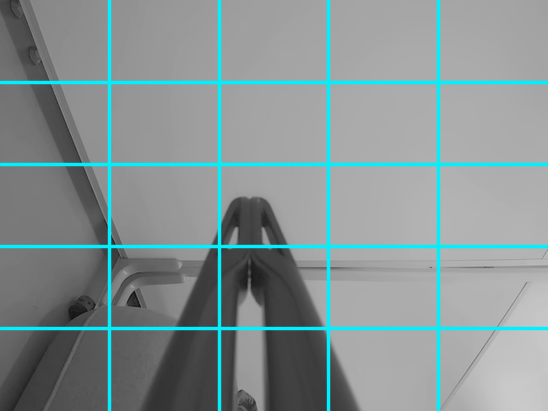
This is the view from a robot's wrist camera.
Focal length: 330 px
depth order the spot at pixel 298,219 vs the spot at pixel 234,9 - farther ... the spot at pixel 298,219
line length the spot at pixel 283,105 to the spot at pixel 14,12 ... 56.2 cm
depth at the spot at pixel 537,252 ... 87.1 cm
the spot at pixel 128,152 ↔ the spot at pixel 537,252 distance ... 102.8 cm
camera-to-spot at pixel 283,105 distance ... 64.1 cm
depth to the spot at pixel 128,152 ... 68.9 cm
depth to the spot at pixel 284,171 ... 73.3 cm
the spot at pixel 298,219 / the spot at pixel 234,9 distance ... 48.5 cm
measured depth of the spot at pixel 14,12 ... 55.2 cm
